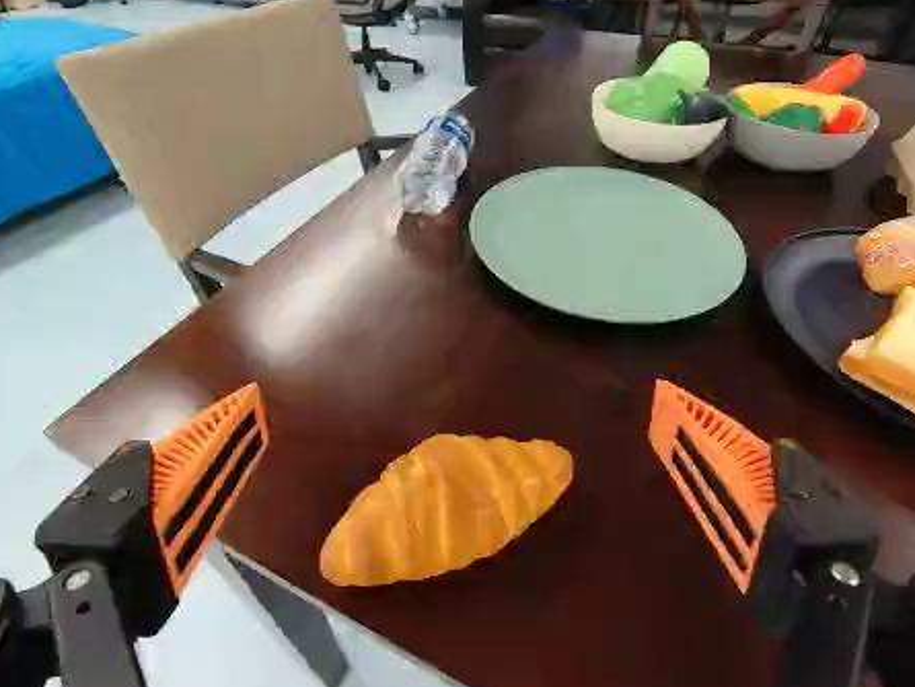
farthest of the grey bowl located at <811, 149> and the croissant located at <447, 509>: The grey bowl.
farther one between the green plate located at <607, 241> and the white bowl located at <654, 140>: The white bowl.
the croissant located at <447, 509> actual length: 13.1cm.
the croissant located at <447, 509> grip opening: 6.4cm.
